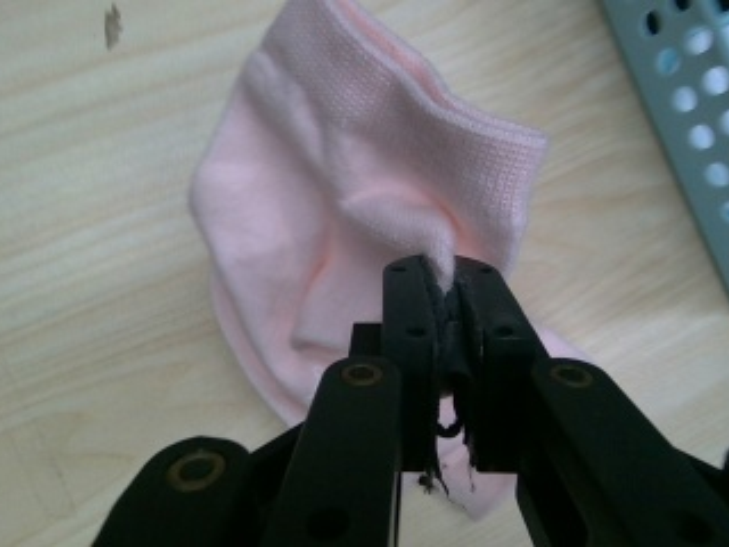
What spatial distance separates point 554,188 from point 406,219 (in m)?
0.096

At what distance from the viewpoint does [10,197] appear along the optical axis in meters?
0.180

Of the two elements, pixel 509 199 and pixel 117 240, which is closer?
pixel 509 199

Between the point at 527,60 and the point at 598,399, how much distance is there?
168 millimetres

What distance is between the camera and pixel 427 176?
0.123 meters

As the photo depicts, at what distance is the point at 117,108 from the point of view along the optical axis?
0.603 ft

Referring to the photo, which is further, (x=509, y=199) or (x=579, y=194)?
(x=579, y=194)

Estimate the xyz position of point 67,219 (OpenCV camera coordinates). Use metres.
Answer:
(-0.105, -0.019, 0.180)

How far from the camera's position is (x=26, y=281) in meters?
0.178

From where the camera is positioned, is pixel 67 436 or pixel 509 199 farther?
pixel 67 436

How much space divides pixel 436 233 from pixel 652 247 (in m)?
0.123

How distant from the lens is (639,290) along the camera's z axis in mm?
192

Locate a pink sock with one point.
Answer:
(351, 215)

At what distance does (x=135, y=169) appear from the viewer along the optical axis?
0.183 metres

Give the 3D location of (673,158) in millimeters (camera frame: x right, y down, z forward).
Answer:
(124, -46, 191)

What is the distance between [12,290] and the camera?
178 mm

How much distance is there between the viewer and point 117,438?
17.7 centimetres

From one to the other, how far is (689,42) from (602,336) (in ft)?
0.358
